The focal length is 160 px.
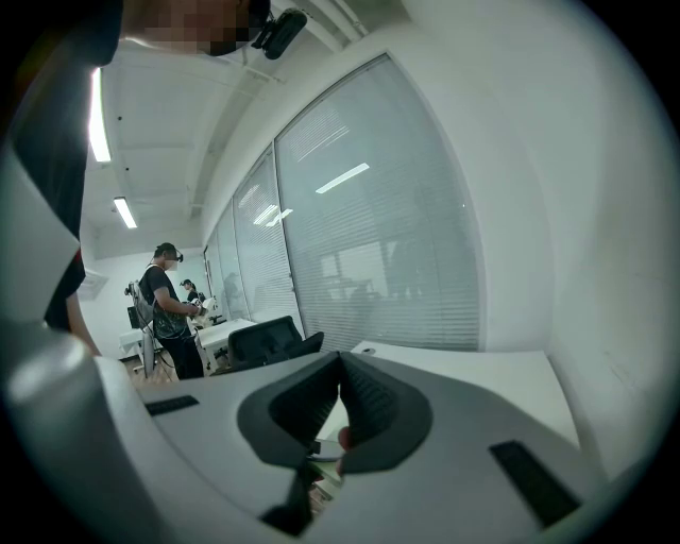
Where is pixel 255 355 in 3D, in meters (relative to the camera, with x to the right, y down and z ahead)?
(-0.355, 0.350, 0.581)

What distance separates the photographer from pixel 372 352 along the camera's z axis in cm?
68.9

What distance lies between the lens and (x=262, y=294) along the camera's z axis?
1473 mm

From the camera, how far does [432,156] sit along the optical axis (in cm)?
49.6

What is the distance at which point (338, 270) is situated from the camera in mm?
864

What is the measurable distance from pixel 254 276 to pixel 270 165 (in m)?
1.08

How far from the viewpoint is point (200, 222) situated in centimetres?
356.0

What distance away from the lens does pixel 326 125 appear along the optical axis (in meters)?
0.77

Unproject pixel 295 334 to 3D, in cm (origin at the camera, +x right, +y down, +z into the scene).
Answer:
(-21.1, 29.6, 71.9)

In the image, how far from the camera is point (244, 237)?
1.59 meters

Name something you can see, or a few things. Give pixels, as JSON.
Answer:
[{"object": "person", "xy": [171, 307]}]

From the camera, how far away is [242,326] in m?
1.53

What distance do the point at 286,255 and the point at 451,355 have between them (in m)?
1.12

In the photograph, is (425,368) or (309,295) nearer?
(425,368)

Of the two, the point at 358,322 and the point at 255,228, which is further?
the point at 255,228

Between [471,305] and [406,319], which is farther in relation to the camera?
[406,319]

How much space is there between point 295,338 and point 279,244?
74.0 centimetres

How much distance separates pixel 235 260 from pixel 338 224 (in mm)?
1721
